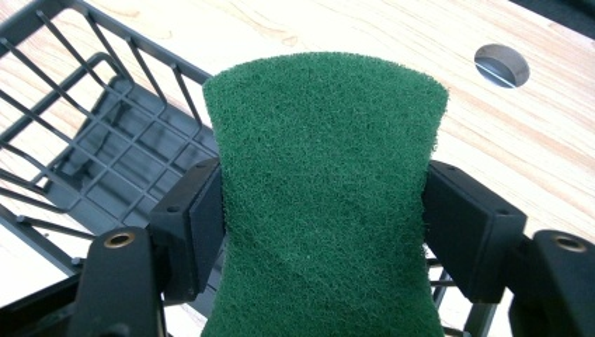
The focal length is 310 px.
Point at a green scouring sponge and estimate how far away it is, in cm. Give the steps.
Position in the image: (326, 195)
Edge pixels: (223, 194), (419, 195)
Span in pixels = √((419 − 223)² + (195 − 194)²) = 196 px
Actual span ≈ 5.5 cm
Distance = focal length × actual span / span in pixels = 310 × 5.5 / 196 = 8.7 cm
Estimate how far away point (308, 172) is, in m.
0.08
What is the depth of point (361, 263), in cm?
8.1
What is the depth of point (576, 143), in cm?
24.9
